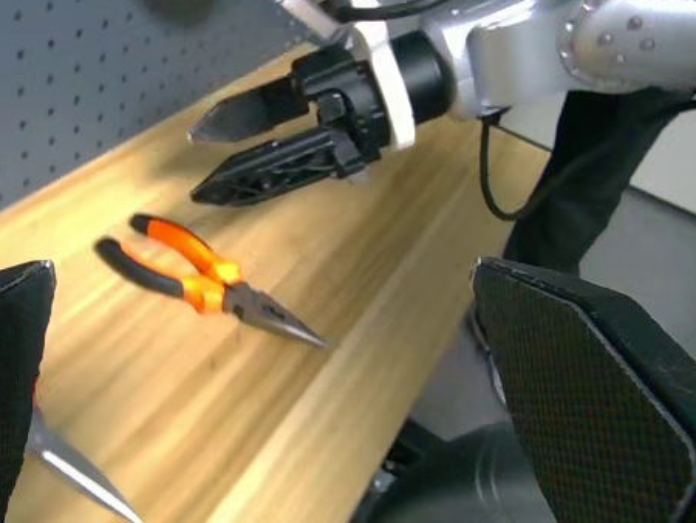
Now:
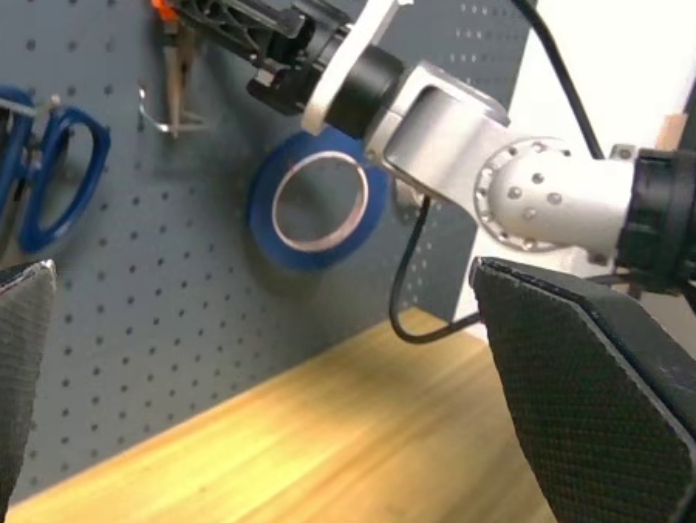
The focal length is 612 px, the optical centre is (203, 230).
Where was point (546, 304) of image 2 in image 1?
on the gripper
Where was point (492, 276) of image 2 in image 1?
on the gripper
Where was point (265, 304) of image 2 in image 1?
[151, 32]
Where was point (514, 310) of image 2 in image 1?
on the gripper
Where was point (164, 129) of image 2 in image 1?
out of view
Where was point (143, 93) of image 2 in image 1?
out of view
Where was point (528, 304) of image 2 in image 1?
on the gripper
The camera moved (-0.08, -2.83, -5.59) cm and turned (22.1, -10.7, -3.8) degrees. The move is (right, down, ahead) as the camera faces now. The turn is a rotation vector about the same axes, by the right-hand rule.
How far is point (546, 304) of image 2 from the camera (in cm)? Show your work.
Match in image 1: it moves with the camera, so can't triangulate
Depth ≈ 8.2 cm
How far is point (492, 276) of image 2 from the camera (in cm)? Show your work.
Match in image 1: it moves with the camera, so can't triangulate
Depth ≈ 9.8 cm
